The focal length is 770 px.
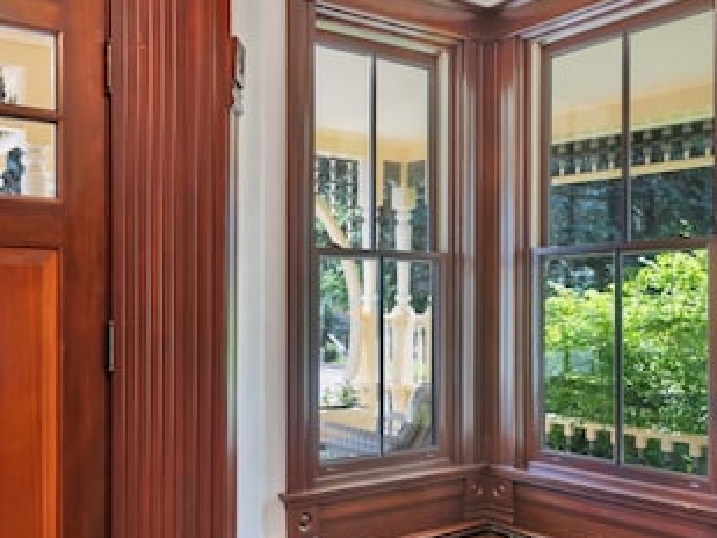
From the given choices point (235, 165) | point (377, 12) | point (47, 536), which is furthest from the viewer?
point (377, 12)

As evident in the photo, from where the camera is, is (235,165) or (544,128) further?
(544,128)

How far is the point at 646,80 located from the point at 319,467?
2105 millimetres

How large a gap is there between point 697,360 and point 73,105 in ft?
8.47

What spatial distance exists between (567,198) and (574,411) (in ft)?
3.14

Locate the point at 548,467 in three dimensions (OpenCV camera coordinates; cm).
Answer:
(83, 90, 366)

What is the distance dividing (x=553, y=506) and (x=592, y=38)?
206cm

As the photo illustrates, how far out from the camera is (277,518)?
3.04 metres

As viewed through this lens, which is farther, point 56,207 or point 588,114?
point 588,114

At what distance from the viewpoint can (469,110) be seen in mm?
3841

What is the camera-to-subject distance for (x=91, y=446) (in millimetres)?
2024

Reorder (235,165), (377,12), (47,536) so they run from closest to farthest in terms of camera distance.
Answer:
(47,536) < (235,165) < (377,12)

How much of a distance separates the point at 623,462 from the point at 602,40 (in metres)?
1.81

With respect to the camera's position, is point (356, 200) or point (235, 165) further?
point (356, 200)

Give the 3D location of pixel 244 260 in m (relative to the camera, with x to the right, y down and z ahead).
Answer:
(-0.42, -0.03, 2.82)

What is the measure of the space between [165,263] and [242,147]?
741 millimetres

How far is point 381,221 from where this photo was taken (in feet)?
11.7

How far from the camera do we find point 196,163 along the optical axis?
2.26 m

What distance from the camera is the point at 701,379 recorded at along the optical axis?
3.30 metres

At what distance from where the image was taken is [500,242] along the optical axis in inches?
151

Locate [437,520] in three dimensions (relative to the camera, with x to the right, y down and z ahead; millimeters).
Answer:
(346, 1156, 3615)

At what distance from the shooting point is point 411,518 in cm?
350

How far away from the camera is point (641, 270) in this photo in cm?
347
